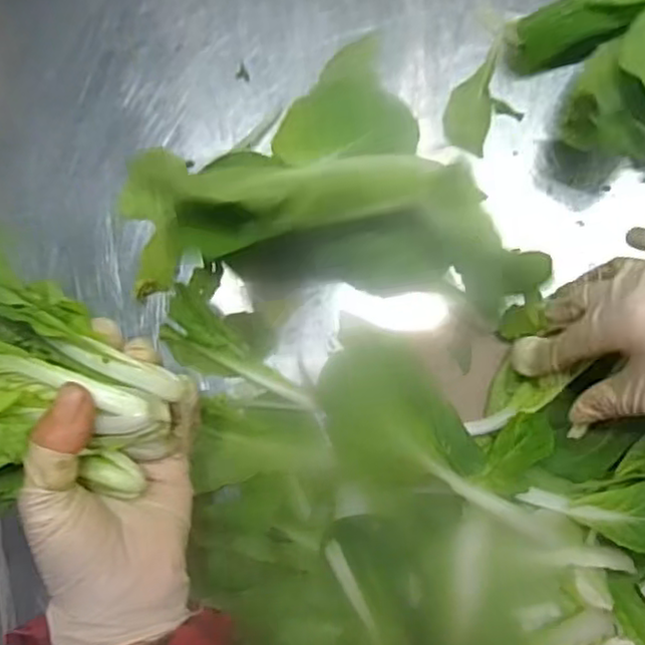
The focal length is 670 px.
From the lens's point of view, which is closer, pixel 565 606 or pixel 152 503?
pixel 152 503

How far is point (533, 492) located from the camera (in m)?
0.40

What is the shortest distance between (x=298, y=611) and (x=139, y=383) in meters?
0.19

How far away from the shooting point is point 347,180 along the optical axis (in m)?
0.36

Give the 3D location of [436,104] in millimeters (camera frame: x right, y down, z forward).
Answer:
(72, -130, 459)

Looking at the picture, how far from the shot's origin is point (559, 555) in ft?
1.29

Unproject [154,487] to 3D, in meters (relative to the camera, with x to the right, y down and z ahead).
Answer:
(-0.084, 0.085, 0.326)

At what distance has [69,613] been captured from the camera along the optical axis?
0.930 feet

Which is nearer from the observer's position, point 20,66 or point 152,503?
point 152,503

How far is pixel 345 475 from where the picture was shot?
429mm

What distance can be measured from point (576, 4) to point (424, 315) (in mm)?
196

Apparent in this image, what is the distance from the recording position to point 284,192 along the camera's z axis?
0.35 meters

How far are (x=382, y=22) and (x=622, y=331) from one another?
0.859 feet

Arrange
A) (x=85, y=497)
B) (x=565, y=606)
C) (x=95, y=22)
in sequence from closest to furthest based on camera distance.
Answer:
(x=85, y=497) < (x=565, y=606) < (x=95, y=22)

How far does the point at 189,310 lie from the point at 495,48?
0.829ft

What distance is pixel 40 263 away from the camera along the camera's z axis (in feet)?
1.54

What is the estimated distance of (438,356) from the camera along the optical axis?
439 millimetres

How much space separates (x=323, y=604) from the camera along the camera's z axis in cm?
39.2

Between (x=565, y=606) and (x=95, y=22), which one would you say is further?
(x=95, y=22)

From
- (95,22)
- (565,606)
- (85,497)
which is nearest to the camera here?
(85,497)

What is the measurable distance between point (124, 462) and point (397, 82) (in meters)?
0.30

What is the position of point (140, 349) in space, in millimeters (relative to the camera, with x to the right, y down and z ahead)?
(-81, 16, 304)

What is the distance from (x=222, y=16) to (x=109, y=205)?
141 millimetres
